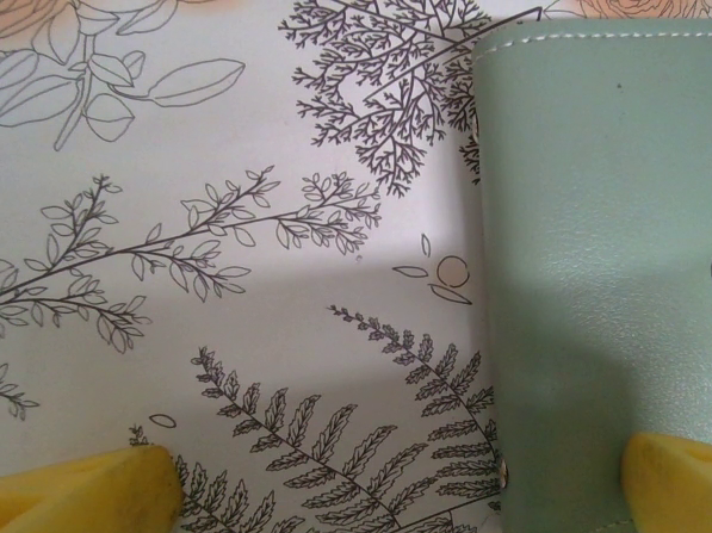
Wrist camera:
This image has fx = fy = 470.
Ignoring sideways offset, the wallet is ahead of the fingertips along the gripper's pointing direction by 2.5 cm.
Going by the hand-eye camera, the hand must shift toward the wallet up.
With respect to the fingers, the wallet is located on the right.
